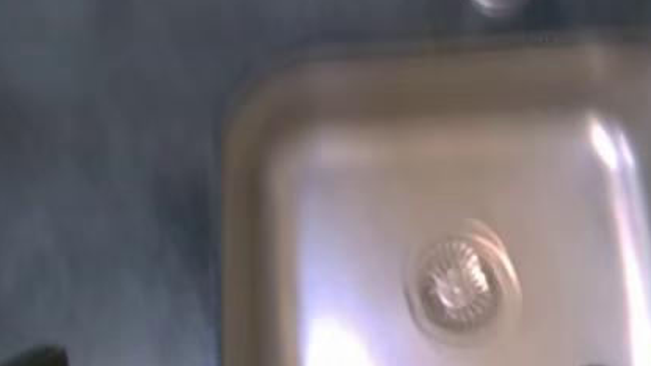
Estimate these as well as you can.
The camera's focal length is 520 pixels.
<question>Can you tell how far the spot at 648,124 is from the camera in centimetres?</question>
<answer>39.6</answer>
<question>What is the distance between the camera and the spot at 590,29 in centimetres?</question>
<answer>40.8</answer>
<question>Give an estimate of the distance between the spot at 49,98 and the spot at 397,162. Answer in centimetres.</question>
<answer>27.2</answer>
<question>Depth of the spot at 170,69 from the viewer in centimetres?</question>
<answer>39.8</answer>
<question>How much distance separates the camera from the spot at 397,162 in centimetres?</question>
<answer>38.9</answer>
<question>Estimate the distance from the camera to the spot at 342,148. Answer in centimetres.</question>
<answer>39.1</answer>
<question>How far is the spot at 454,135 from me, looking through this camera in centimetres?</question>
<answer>39.3</answer>
